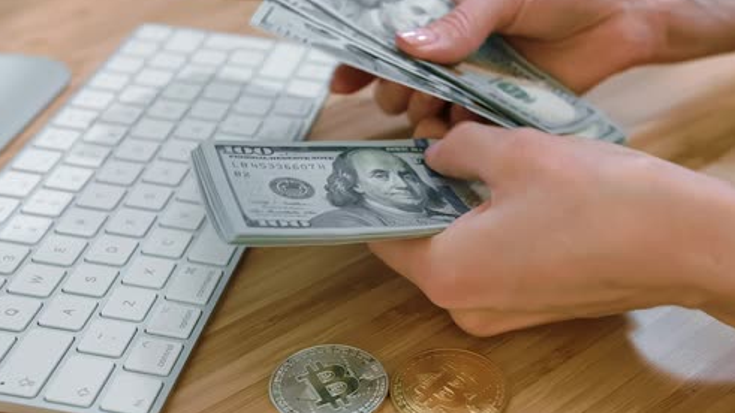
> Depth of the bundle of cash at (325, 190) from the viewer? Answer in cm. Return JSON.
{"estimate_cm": 54.2}
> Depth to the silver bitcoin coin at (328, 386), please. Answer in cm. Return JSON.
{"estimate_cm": 49.7}
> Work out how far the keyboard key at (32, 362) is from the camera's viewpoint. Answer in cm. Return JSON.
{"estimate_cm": 49.3}
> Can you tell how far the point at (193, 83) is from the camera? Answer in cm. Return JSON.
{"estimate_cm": 66.6}
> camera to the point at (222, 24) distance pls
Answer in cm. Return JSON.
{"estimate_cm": 73.0}
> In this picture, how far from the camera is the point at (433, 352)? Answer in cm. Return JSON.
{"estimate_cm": 51.3}
